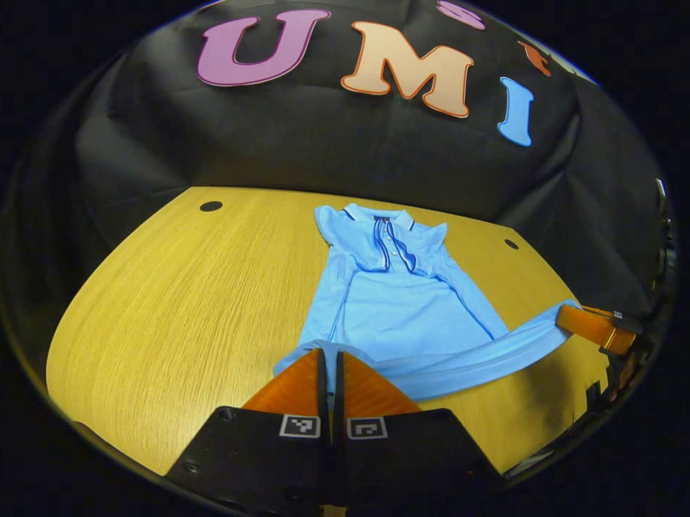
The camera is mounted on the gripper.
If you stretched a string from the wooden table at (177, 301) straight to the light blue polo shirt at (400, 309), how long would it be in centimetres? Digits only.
29.5
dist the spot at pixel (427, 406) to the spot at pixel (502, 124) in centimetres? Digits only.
74.0
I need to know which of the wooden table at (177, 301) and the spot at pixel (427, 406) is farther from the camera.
wooden table at (177, 301)
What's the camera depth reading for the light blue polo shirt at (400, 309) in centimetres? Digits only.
29.3
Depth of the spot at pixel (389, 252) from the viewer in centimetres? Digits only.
39.7
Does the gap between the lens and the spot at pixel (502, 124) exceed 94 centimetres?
no
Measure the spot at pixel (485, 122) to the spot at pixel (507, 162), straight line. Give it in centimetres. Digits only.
16.1
